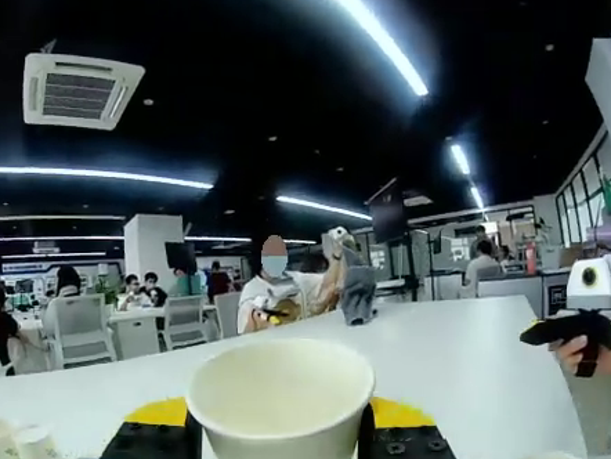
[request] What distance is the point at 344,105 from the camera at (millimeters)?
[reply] 2926 mm
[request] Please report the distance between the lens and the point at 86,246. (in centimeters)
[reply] 519.3 cm
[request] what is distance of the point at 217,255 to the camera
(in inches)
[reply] 234.9 in
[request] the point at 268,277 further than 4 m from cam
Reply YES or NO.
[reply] NO
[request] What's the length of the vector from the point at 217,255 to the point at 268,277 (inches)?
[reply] 184.3 in
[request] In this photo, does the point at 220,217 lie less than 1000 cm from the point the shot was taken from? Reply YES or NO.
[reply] YES
